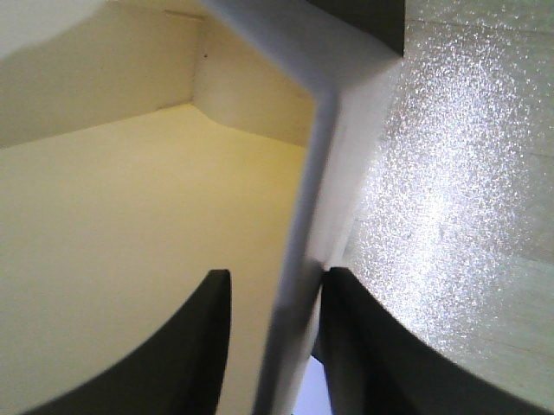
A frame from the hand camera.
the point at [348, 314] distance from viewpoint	0.092 meters.
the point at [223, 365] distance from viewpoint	0.102 meters.
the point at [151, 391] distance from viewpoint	0.062 meters.
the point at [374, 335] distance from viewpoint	0.083 meters.
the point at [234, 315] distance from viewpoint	0.141 meters.
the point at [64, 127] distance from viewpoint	0.390 meters.
